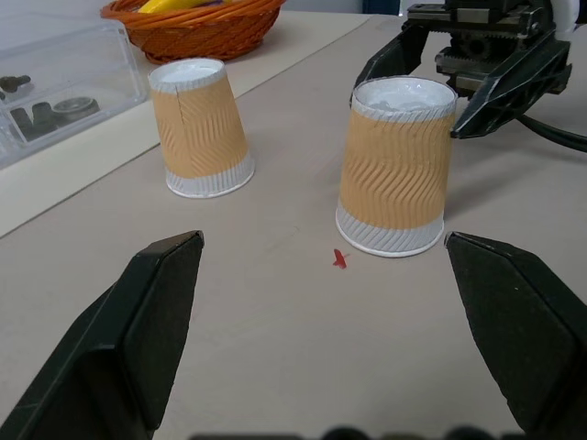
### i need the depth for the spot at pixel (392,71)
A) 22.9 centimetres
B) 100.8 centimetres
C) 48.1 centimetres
A

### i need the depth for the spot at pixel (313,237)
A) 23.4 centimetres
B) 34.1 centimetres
A

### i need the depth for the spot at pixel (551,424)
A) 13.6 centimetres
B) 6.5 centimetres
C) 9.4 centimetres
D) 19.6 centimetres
B

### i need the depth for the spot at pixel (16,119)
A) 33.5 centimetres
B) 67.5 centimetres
A

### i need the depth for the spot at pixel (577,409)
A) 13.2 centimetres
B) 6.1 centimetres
B

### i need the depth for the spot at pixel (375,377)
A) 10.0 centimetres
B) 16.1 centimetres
B

